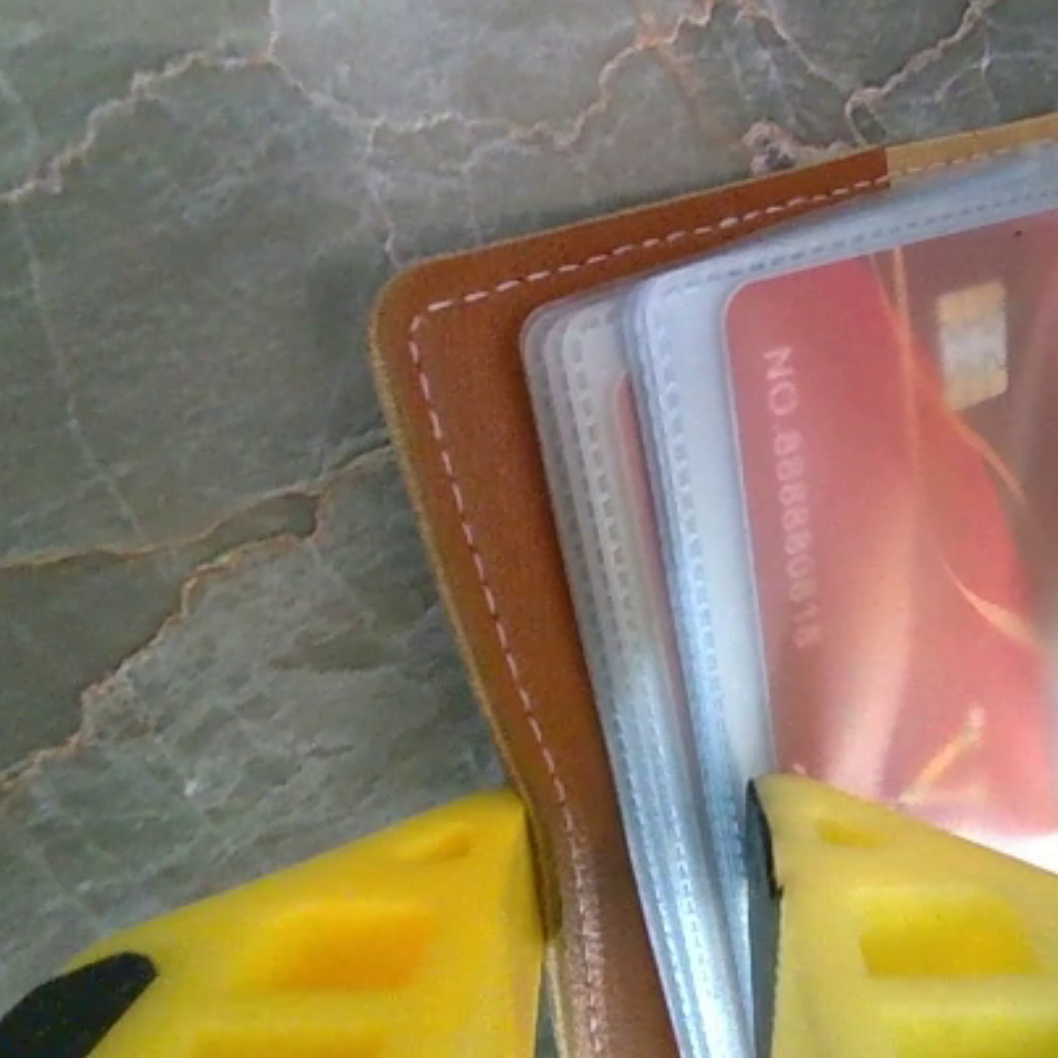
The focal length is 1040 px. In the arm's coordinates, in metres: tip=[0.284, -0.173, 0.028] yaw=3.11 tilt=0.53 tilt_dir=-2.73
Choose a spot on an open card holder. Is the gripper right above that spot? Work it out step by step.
Open card holder: at (458, 476)
Where the gripper would land: (659, 833)
Gap right in the image ≈ -0.015 m
Gap up in the image ≈ 0.034 m
Image right, in the arm's axes = (cos(yaw), sin(yaw)) = (cos(3.11), sin(3.11)) = (-1.000, 0.032)
Image up, in the arm's axes = (-sin(yaw), cos(yaw)) = (-0.032, -1.000)
Move = gap right * image right + gap up * image up = -0.015 * (-1.000, 0.032) + 0.034 * (-0.032, -1.000) = (0.014, -0.034) m
Goal = tip + move = (0.284, -0.173) + (0.014, -0.034) = (0.298, -0.207) m
Distance to move = sqrt(0.014^2 + (-0.034)^2) = 0.037 m
Lined up (within 0.02 m)? 0.037 >= 0.02, so no
